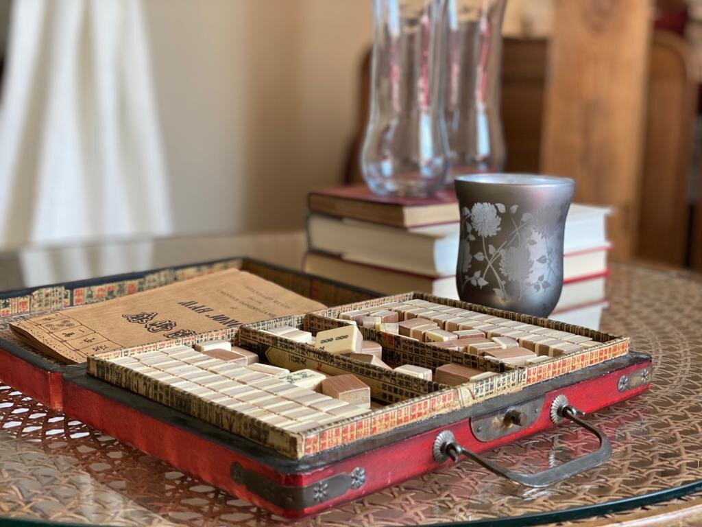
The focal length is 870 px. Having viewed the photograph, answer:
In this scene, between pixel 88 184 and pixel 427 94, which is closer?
pixel 427 94

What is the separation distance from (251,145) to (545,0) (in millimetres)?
1298

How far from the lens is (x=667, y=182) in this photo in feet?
8.27

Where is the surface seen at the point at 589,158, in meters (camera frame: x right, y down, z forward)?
(0.59, -0.26, 2.15)

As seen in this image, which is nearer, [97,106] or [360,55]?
[97,106]

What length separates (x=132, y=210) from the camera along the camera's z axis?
2.06 meters

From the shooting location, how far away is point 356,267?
914 mm

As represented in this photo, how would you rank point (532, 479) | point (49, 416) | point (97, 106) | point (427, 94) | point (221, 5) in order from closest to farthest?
point (532, 479)
point (49, 416)
point (427, 94)
point (97, 106)
point (221, 5)

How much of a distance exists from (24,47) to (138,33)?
256 mm

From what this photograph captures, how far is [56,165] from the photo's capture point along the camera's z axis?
192 centimetres

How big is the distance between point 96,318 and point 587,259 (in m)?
0.53

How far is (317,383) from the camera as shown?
0.47m

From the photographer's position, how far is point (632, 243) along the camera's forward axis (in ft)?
7.58

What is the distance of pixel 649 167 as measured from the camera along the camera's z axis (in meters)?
2.54

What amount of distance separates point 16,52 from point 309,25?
1.12 m

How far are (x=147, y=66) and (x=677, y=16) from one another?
203cm

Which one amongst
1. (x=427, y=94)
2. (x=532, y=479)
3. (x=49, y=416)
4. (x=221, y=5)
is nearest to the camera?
(x=532, y=479)

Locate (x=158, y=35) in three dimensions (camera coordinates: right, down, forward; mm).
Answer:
(-520, -614, 2346)

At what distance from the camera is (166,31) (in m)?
2.36

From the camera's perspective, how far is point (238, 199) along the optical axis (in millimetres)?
2691

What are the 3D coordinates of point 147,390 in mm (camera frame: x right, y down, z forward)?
(-108, 67, 462)

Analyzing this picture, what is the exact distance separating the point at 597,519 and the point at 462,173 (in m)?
0.68

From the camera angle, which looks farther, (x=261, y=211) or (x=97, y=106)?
(x=261, y=211)
